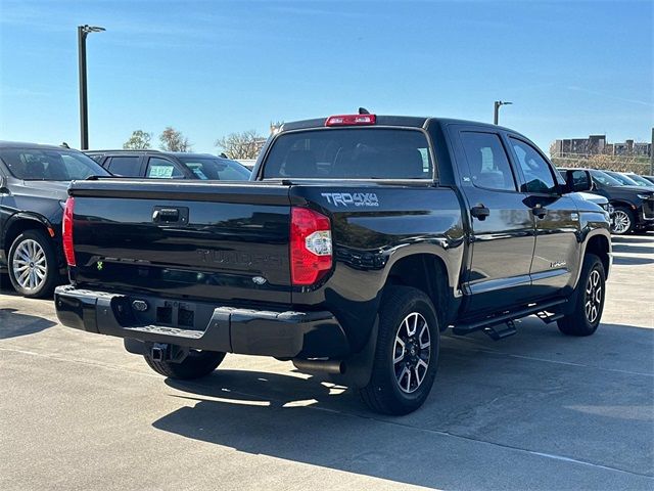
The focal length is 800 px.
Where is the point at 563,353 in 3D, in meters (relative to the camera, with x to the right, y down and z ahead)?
(2.13, 0.97, 7.18)

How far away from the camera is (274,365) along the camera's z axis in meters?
6.50

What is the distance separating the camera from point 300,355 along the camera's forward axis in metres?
4.41

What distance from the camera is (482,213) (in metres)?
5.95

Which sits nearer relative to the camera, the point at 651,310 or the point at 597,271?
the point at 597,271

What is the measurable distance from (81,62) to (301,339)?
17.9 metres

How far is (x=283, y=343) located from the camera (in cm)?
432

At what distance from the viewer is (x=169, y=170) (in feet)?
39.5

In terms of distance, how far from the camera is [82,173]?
33.1 feet

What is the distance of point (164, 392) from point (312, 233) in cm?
205

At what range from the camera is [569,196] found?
7605 mm

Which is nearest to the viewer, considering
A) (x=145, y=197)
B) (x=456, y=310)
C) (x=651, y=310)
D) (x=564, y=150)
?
(x=145, y=197)

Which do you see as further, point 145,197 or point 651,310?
point 651,310

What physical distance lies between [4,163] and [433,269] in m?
6.31

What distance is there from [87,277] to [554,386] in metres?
3.48

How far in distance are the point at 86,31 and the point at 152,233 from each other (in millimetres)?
17023

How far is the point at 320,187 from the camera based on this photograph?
443 cm

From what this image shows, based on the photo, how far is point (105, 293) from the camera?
5059mm

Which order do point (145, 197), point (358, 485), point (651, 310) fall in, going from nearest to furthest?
point (358, 485) < point (145, 197) < point (651, 310)

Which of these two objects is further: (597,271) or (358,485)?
(597,271)

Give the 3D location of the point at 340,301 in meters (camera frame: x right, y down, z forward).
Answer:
(0.08, 0.32, 4.54)

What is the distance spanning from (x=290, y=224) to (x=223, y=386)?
2.03 metres

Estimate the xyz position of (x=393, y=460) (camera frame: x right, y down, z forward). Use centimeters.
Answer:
(37, 118, 437)
